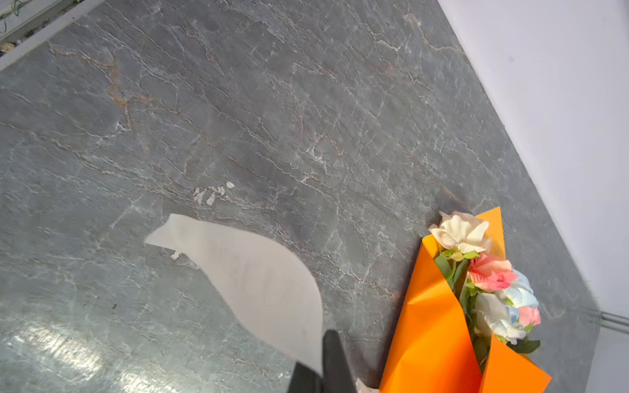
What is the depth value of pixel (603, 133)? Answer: 43.8 cm.
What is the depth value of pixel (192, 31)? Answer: 24.7 cm.
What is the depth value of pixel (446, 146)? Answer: 41.7 cm.
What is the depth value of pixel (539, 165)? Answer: 52.9 cm.
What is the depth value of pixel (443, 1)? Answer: 41.2 cm.
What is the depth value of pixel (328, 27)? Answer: 31.5 cm.
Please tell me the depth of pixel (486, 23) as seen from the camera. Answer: 41.3 cm.
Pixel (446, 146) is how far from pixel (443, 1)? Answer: 20.8 cm.
